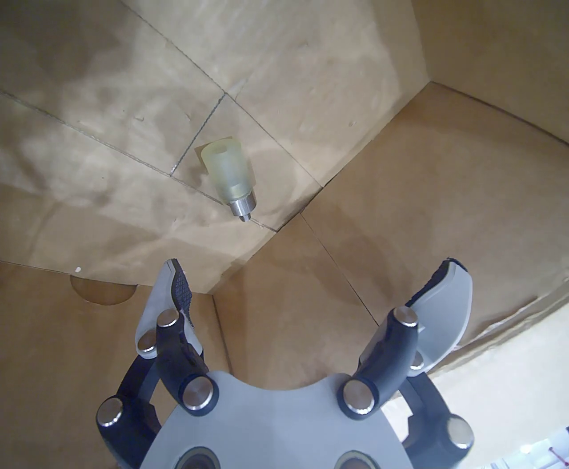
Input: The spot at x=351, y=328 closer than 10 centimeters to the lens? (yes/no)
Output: no
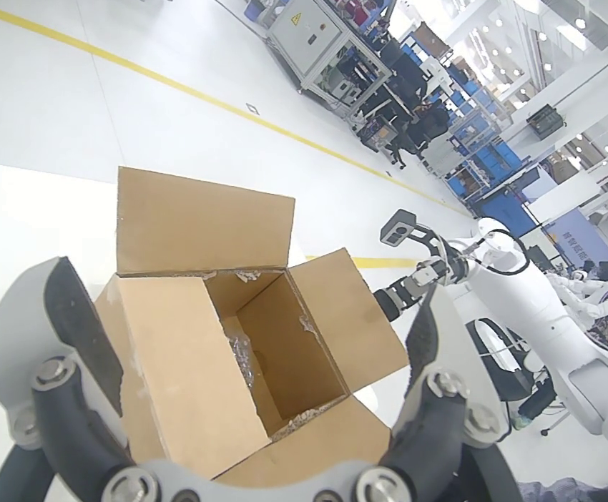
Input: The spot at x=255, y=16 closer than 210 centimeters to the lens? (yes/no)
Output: no
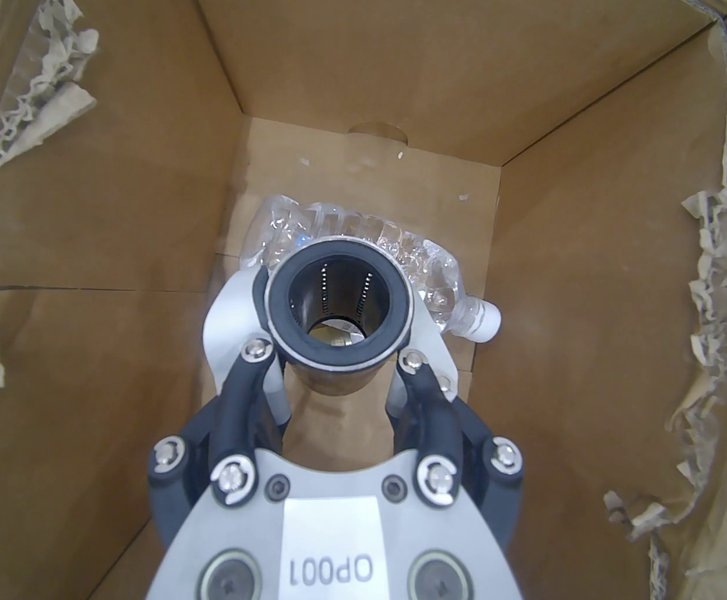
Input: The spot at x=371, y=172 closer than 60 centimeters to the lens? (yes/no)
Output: yes
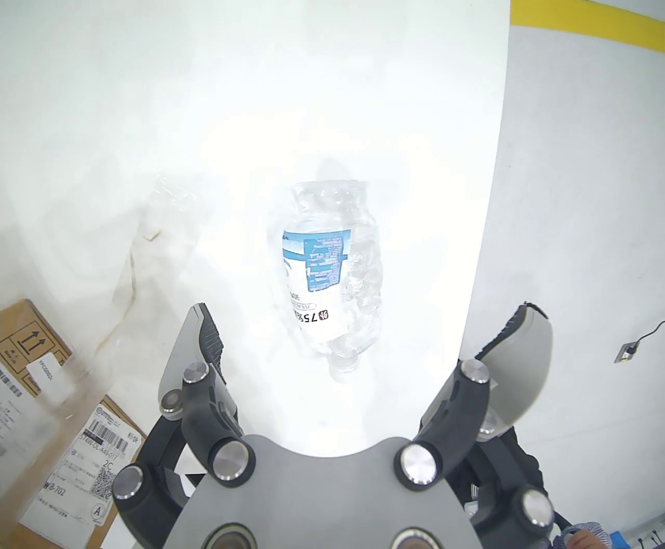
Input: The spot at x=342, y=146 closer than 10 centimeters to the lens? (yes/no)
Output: no
